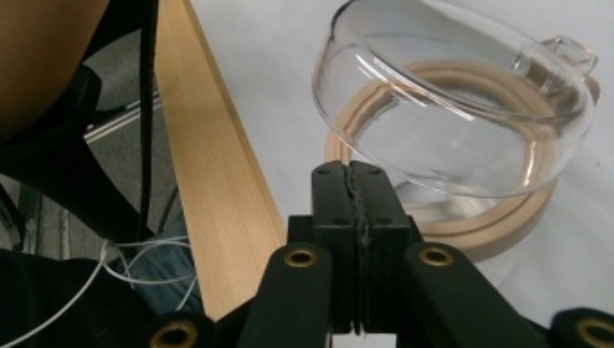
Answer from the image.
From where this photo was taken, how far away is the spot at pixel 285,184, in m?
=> It's about 0.258 meters away.
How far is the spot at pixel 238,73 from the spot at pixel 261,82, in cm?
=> Looks like 2.8 centimeters.
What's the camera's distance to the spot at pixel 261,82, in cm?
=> Close to 31.2 centimeters.
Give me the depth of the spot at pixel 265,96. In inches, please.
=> It's about 11.9 inches away.
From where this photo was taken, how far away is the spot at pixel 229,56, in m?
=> Maybe 0.339 meters.
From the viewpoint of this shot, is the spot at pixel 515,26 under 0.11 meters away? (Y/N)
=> N.
